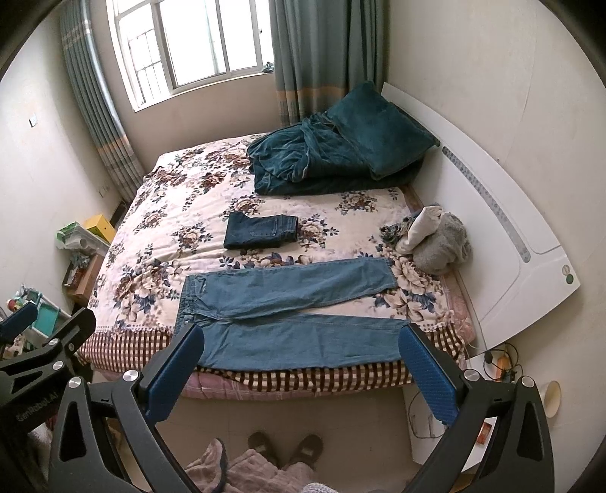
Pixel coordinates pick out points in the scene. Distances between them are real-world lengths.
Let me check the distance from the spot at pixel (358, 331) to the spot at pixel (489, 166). They're about 82.3 centimeters apart.
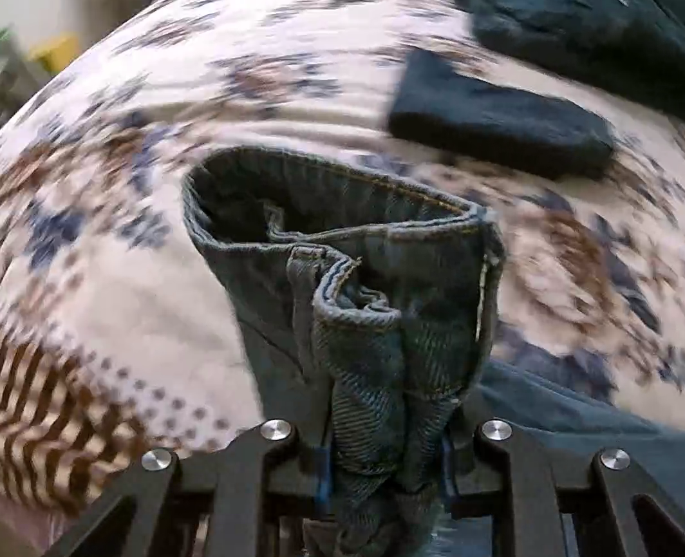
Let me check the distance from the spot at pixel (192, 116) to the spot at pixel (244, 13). They're about 43.0 centimeters apart.
